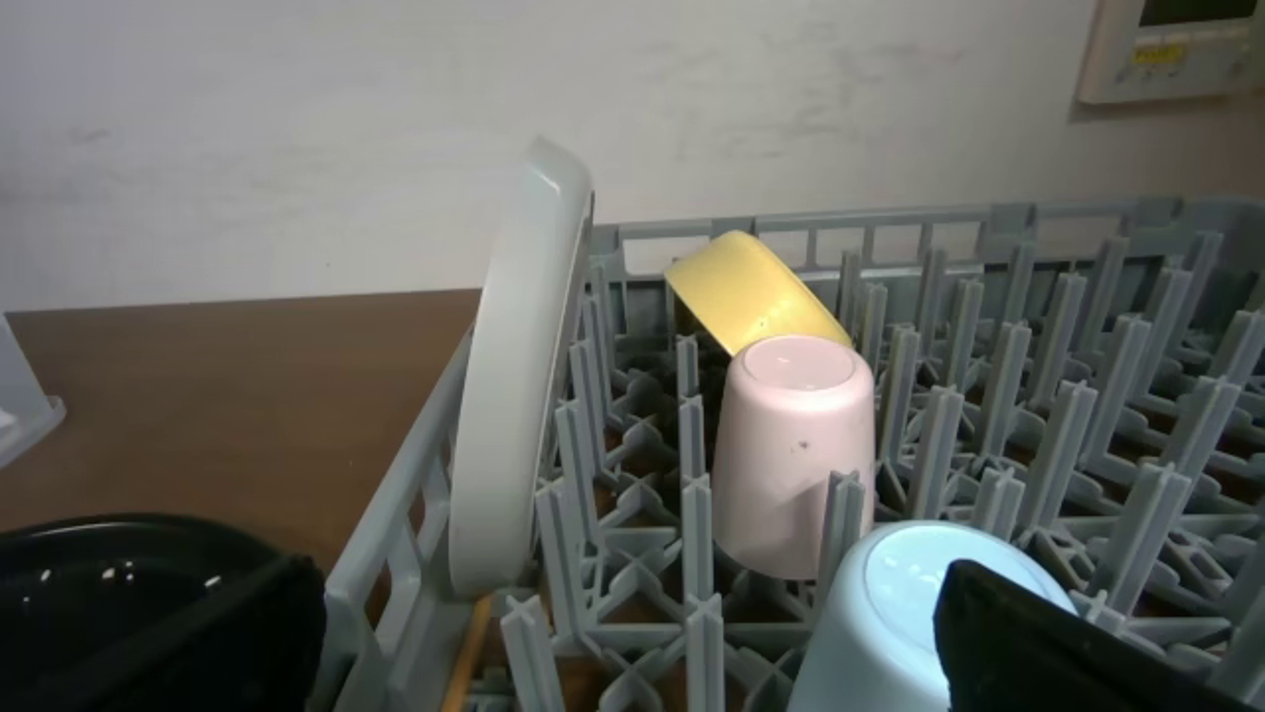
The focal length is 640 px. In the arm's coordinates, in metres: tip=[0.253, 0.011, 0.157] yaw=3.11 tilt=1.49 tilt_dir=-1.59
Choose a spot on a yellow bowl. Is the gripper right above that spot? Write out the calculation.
Yellow bowl: pixel (748, 299)
Going straight down, the gripper lands: below the picture
Offset right in the picture ≈ 0.052 m
Offset up in the picture ≈ 0.216 m
Picture right, in the arm's axes = (cos(yaw), sin(yaw)) = (cos(3.11), sin(3.11)) = (-1.000, 0.032)
Picture up, in the arm's axes = (-sin(yaw), cos(yaw)) = (-0.032, -1.000)
Move = offset right × picture right + offset up × picture up = 0.052 × (-1.000, 0.032) + 0.216 × (-0.032, -1.000) = (-0.059, -0.214) m
New position = tip + move = (0.253, 0.011) + (-0.059, -0.214) = (0.194, -0.203) m
Length of the move = √((-0.059)² + (-0.214)²) = 0.222 m
Lined up (within 0.02 m)? 0.222 ≥ 0.02, so no
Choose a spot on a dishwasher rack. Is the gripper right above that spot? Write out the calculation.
Dishwasher rack: pixel (1064, 364)
Going straight down, the gripper lands: below the picture
Offset right in the picture ≈ 0.266 m
Offset up in the picture ≈ 0.290 m
Picture right, in the arm's axes = (cos(yaw), sin(yaw)) = (cos(3.11), sin(3.11)) = (-1.000, 0.032)
Picture up, in the arm's axes = (-sin(yaw), cos(yaw)) = (-0.032, -1.000)
Move = offset right × picture right + offset up × picture up = 0.266 × (-1.000, 0.032) + 0.290 × (-0.032, -1.000) = (-0.275, -0.281) m
New position = tip + move = (0.253, 0.011) + (-0.275, -0.281) = (-0.022, -0.270) m
Length of the move = √((-0.275)² + (-0.281)²) = 0.393 m
Lined up (within 0.02 m)? 0.393 ≥ 0.02, so no
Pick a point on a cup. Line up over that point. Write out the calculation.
Cup: pixel (797, 406)
Going straight down, the gripper lands: below the picture
Offset right in the picture ≈ 0.060 m
Offset up in the picture ≈ 0.140 m
Picture right, in the arm's axes = (cos(yaw), sin(yaw)) = (cos(3.11), sin(3.11)) = (-1.000, 0.032)
Picture up, in the arm's axes = (-sin(yaw), cos(yaw)) = (-0.032, -1.000)
Move = offset right × picture right + offset up × picture up = 0.060 × (-1.000, 0.032) + 0.140 × (-0.032, -1.000) = (-0.064, -0.138) m
New position = tip + move = (0.253, 0.011) + (-0.064, -0.138) = (0.189, -0.127) m
Length of the move = √((-0.064)² + (-0.138)²) = 0.152 m
Lined up before the move (within 0.02 m)? 0.152 ≥ 0.02, so no
